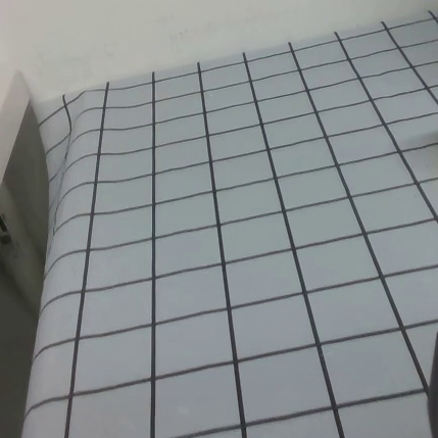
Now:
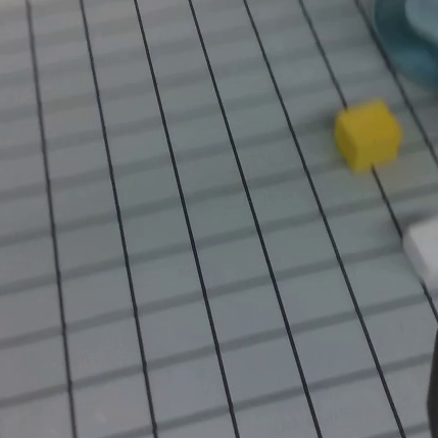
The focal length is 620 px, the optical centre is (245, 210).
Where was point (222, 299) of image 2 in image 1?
[322, 293]
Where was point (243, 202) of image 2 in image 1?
[347, 210]
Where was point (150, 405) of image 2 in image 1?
[238, 391]
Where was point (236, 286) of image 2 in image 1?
[338, 281]
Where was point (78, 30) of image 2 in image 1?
[194, 94]
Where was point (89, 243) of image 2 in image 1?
[187, 247]
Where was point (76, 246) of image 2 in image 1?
[173, 250]
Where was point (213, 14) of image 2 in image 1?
[320, 74]
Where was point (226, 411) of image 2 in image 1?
[325, 400]
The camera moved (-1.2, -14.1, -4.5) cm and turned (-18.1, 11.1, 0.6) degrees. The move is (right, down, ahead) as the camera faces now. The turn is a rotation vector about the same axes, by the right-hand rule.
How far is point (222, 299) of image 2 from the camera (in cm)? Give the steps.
In image 1: (322, 293)
Lens distortion: small
Corrected for the turn = (322, 293) rotated by (18.1, -11.1, -0.6) degrees = (200, 95)
Disparity in y = 95 - 299 = -204 px
Pixels from centre = 95 - 210 = -115 px
Depth = (focal length · move down - pixels from centre · move ahead) / disparity = (620 · (-14.1) - (-115) · (-4.5)) / (-204) = (-8742 - 517.5) / (-204) = -9259.5 / (-204) = 45.4 cm
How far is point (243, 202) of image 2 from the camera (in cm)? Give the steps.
In image 1: (347, 210)
Lens distortion: small
Corrected for the turn = (347, 210) rotated by (18.1, -11.1, -0.6) degrees = (226, 8)
Disparity in y = 8 - 202 = -194 px
Pixels from centre = 8 - 210 = -202 px
Depth = (focal length · move down - pixels from centre · move ahead) / disparity = (620 · (-14.1) - (-202) · (-4.5)) / (-194) = (-8742 - 909) / (-194) = -9651 / (-194) = 49.7 cm
